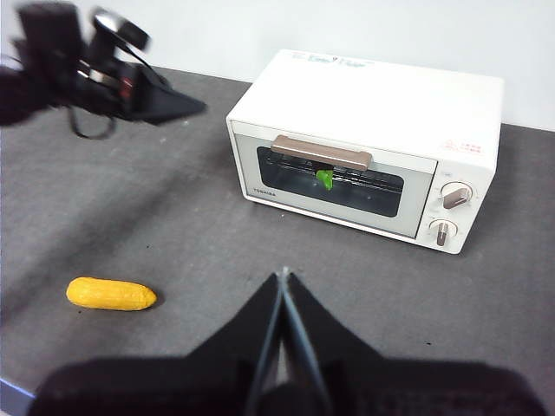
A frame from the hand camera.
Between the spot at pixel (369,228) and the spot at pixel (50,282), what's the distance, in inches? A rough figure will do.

Around 20 inches.

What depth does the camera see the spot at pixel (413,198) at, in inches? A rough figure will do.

21 inches.

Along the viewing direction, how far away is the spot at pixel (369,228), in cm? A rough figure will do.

Somewhere near 62 centimeters.

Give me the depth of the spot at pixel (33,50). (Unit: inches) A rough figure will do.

Looks like 17 inches.

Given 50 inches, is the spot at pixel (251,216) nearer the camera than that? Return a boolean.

true

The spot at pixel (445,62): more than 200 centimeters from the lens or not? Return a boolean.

false

